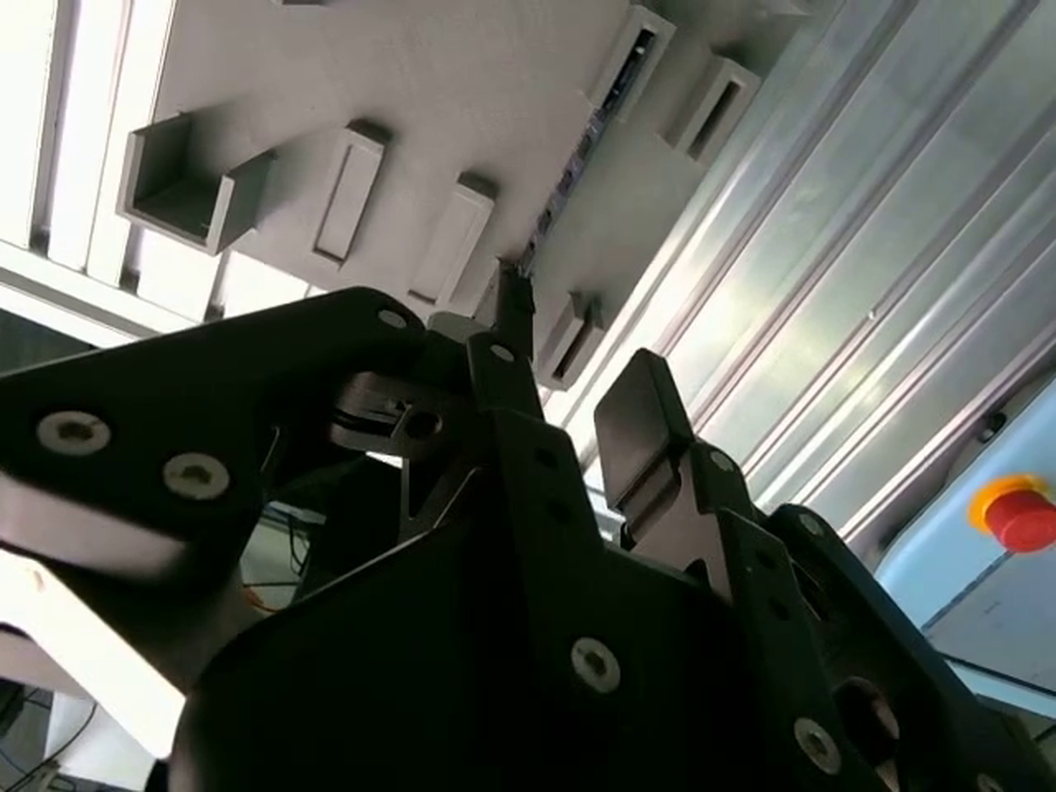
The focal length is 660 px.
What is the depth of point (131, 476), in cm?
6.6
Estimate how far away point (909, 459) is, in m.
0.343
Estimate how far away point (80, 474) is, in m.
0.064
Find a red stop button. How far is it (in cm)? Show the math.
Pixel: (1020, 513)
Edges: (1011, 476), (1011, 551)
Size in the image = 551 − 476 = 75 px
Real size ≈ 3.5 cm
Distance from the camera = focal length × real size ÷ size in the image = 660 × 3.5 ÷ 75 = 30.8 cm
